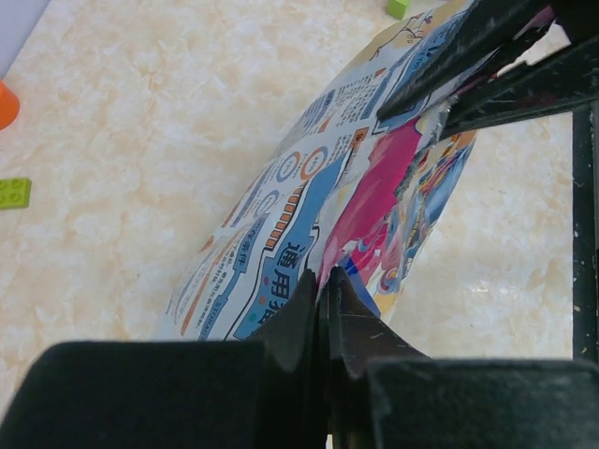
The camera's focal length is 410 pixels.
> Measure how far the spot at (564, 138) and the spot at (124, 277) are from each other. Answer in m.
0.541 m
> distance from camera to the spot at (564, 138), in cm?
48.4 cm
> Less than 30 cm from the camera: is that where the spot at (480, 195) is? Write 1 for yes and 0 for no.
0
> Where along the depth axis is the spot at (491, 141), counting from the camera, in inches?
19.0 in
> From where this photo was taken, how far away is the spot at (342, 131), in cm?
18.4 cm
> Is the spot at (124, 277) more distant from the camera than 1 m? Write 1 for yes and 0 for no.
0
